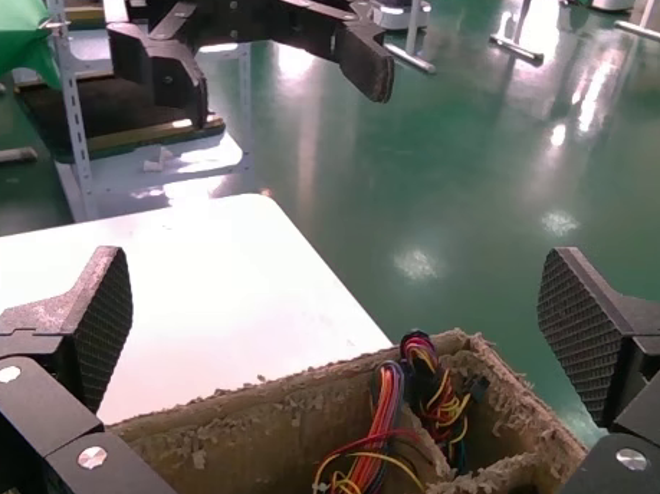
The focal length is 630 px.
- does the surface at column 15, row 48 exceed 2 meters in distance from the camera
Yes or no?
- No
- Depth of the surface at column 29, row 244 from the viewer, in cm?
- 98.7 centimeters or so.
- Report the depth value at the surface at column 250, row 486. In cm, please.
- 46.6 centimeters.
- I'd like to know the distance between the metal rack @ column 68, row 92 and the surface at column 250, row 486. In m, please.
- Straight line: 1.255 meters.
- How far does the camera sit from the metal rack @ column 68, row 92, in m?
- Looks like 1.444 meters.
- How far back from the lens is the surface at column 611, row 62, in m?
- The depth is 4.186 meters.
